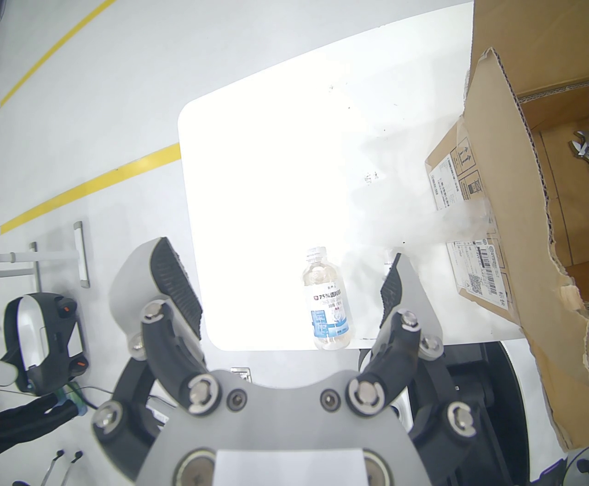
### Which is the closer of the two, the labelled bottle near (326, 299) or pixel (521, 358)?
the labelled bottle near (326, 299)

